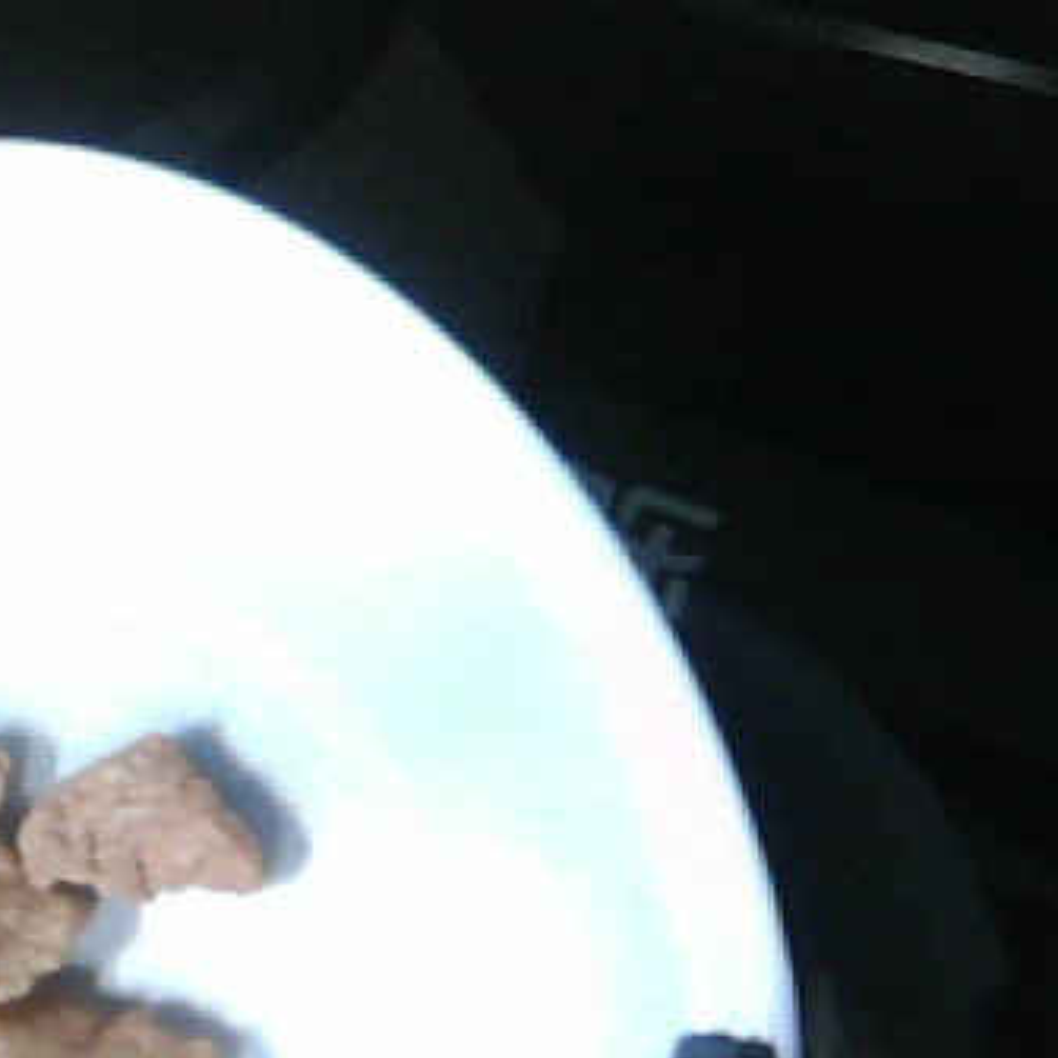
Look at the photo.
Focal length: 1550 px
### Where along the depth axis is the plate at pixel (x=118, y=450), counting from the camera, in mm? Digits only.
141

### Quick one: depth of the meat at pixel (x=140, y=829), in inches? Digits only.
6

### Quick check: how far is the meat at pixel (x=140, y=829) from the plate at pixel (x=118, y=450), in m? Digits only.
0.03

